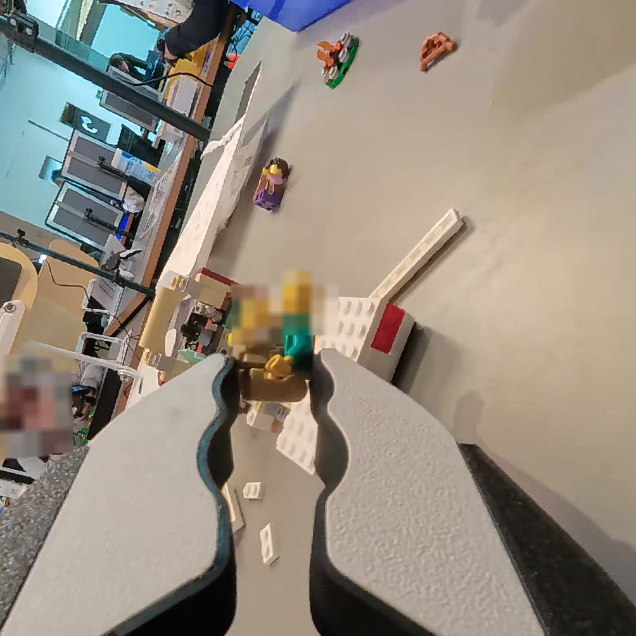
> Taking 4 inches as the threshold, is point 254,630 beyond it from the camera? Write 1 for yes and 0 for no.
1
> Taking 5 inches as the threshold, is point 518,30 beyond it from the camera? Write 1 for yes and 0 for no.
1
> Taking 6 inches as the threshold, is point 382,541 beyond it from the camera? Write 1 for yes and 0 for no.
0
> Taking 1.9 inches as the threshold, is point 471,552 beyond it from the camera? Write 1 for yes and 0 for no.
1
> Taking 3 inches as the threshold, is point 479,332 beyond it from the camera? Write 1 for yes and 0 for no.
1
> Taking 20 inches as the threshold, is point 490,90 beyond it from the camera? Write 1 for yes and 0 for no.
0
